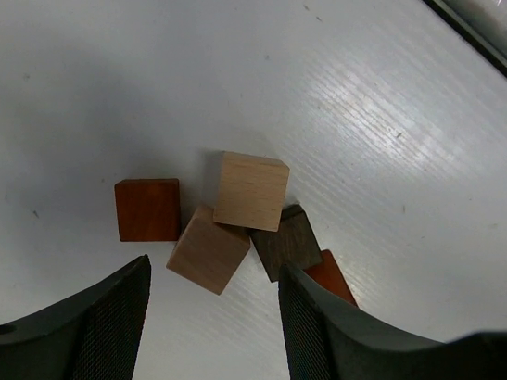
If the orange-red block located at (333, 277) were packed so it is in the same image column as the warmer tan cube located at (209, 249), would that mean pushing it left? yes
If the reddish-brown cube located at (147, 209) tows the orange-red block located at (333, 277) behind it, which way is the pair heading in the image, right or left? left
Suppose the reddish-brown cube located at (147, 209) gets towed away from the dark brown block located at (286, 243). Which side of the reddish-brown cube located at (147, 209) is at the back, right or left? right
